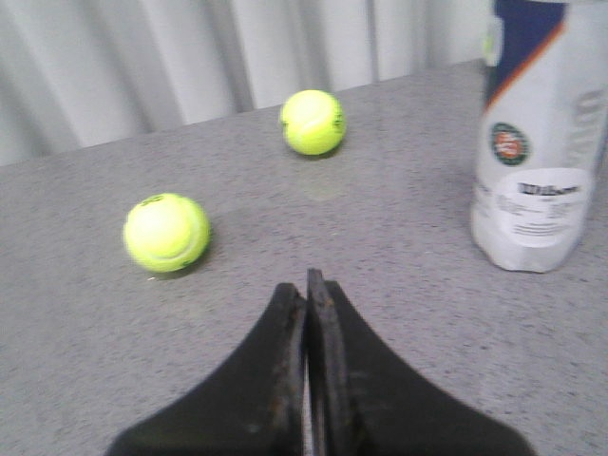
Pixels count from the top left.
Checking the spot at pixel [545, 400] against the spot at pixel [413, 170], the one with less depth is the spot at pixel [545, 400].
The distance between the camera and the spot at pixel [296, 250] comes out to 40.3 centimetres.
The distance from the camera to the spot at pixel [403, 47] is 58.8 centimetres.
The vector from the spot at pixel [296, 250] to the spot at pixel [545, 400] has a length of 20.9 centimetres.
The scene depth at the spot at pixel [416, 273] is 36.5 centimetres.
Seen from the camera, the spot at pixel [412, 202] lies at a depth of 42.2 centimetres.
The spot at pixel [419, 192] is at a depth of 43.1 centimetres.
